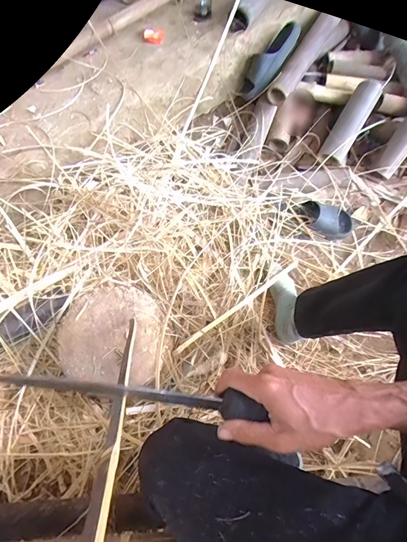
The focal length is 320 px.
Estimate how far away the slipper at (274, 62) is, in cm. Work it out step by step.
Edges: (295, 21), (242, 98)
Real size parallel to the image plane ≈ 30.9 cm
Size in the image = sqrt((295 - 242)^2 + (98 - 21)^2) = 93 px
Distance = focal length * real size / size in the image = 320 * 30.9 / 93 = 106.3 cm
